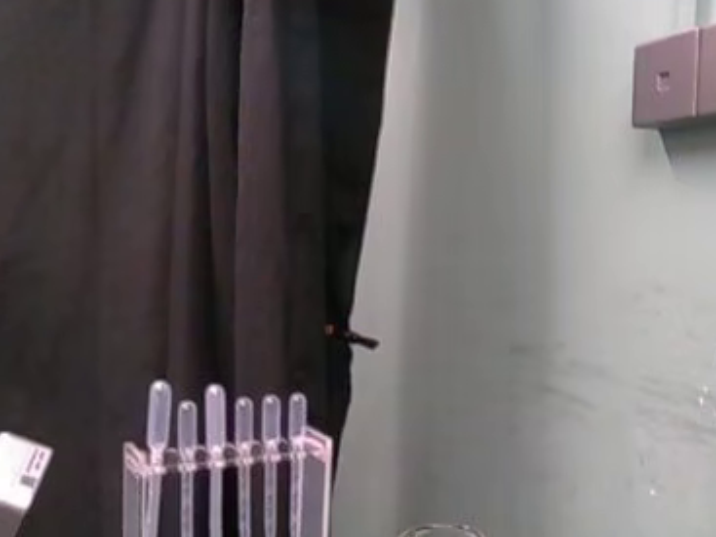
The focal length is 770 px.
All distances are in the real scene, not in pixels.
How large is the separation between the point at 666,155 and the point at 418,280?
1.861ft

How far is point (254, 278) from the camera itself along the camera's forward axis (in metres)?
0.966

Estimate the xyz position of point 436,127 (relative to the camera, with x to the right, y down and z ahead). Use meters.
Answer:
(0.130, -0.231, 1.286)

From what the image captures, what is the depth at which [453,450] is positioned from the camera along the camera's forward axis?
1.211m

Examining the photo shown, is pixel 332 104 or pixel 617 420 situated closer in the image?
pixel 617 420

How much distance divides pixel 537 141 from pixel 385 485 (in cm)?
72.1

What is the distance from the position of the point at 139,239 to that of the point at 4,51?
1.073ft

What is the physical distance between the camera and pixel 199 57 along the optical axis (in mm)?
1076

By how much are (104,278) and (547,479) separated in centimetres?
71.5

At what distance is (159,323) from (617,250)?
0.652 meters

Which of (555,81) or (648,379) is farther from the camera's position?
(555,81)

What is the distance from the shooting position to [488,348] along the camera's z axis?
1.132 meters

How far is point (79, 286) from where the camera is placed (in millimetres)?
1188

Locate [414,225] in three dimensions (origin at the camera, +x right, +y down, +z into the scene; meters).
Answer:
(0.099, -0.073, 1.341)

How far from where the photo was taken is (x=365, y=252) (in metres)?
1.517

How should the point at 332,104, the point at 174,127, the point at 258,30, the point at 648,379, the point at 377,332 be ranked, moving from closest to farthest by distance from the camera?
the point at 648,379
the point at 258,30
the point at 174,127
the point at 332,104
the point at 377,332

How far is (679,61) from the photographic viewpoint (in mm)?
770

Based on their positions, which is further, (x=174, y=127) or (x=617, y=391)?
(x=174, y=127)

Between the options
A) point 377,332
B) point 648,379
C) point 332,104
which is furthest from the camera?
point 377,332

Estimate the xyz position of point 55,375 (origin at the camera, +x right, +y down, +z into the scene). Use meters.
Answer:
(-0.462, 0.166, 1.185)

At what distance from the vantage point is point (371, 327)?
148.5 cm

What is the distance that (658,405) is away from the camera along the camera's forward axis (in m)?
0.828

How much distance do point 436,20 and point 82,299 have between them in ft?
2.367
